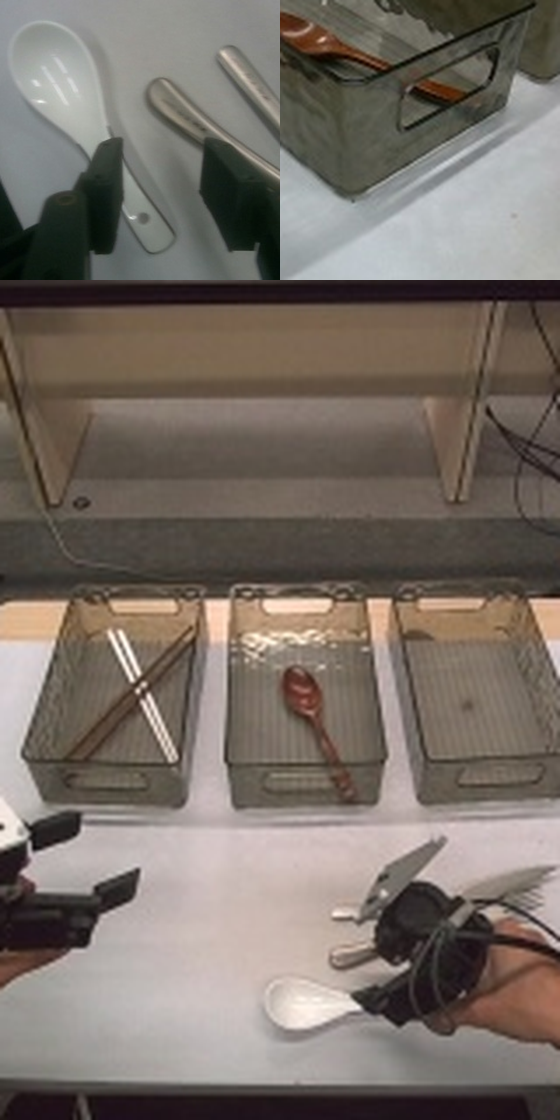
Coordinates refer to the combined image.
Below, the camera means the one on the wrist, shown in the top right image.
Of the pair the spot at pixel (516, 145) and the spot at pixel (358, 177), the one farther out is the spot at pixel (516, 145).
The spot at pixel (496, 167) is at a depth of 33.2 cm.
The distance between the lens and the spot at pixel (474, 38) is 30.1 cm.
